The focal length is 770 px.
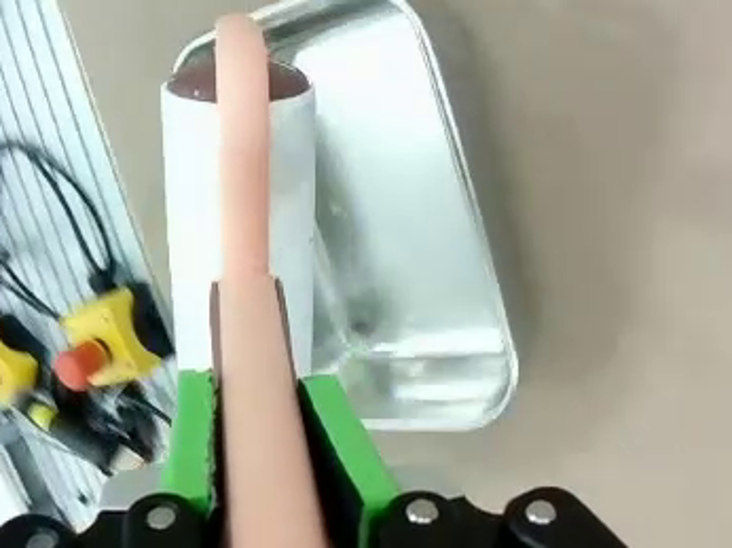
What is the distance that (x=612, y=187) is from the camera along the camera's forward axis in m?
0.305

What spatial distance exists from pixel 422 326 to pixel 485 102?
117mm

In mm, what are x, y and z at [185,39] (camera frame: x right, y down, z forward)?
(-93, -123, 381)

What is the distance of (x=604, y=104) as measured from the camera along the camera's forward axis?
0.964 ft

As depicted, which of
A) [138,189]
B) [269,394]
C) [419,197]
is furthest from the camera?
[138,189]

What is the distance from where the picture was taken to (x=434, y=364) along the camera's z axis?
0.362 metres

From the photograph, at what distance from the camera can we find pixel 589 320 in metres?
0.333

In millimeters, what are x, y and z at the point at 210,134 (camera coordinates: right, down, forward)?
(-39, -35, 190)

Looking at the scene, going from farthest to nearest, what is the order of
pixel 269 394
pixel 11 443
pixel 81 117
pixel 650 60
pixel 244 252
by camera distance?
pixel 11 443
pixel 81 117
pixel 650 60
pixel 244 252
pixel 269 394

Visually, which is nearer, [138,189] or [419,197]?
[419,197]

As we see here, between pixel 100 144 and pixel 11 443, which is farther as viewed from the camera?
pixel 11 443

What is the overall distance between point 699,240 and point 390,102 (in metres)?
0.147

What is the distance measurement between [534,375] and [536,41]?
154 millimetres

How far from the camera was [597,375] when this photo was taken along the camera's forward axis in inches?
13.43

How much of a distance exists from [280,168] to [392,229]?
0.170m

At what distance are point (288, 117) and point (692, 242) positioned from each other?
0.610 ft

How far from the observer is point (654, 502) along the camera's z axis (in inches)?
13.75

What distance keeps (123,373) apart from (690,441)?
0.505 m

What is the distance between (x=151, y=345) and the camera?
2.245 feet

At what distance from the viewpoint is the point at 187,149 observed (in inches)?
7.80

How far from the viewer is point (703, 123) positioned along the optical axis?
277 mm

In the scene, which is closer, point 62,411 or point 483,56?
point 483,56

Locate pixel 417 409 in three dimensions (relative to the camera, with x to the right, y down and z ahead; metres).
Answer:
(0.023, 0.058, 0.329)
